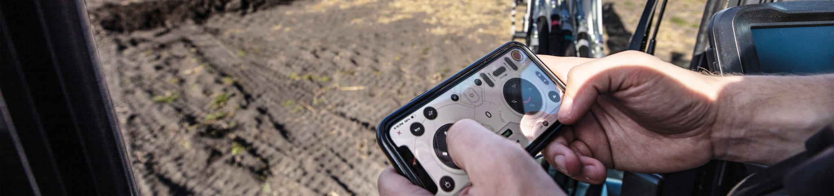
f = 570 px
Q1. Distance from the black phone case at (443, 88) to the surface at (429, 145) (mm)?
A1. 59

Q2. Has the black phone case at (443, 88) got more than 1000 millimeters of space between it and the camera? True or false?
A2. False

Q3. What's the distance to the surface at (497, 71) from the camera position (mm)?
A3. 534

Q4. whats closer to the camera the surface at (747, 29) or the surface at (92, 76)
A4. surface at (92, 76)

